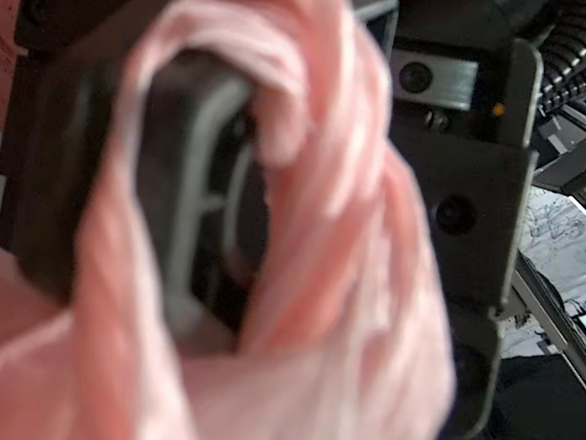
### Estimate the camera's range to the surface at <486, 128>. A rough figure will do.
About 13 cm from the camera.

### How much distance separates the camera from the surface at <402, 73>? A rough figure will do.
12 cm.

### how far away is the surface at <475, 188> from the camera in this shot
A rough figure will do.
12 cm from the camera.

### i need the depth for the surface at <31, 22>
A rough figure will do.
Somewhere near 10 cm.

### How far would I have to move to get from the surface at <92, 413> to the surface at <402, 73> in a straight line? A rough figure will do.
Straight line: 10 cm.

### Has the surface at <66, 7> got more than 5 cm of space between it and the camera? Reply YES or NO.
YES

